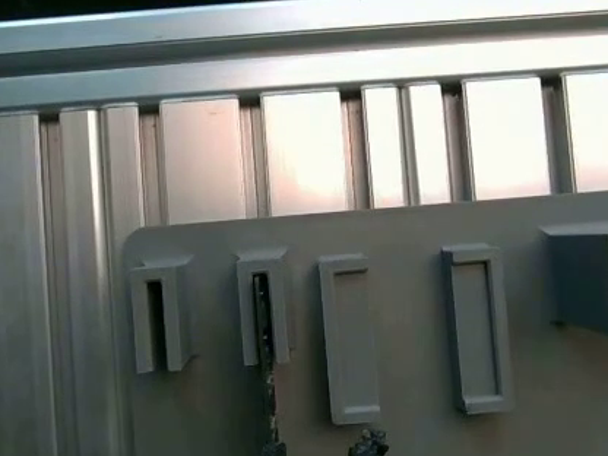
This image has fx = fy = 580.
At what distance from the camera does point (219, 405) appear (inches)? 8.5 in
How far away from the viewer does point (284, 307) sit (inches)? 7.8 in
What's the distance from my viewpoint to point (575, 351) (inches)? 8.8 in
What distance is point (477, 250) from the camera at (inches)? 8.3 in
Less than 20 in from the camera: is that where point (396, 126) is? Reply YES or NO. YES
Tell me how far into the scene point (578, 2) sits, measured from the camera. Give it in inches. 9.1 in
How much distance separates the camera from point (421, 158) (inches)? 8.9 in
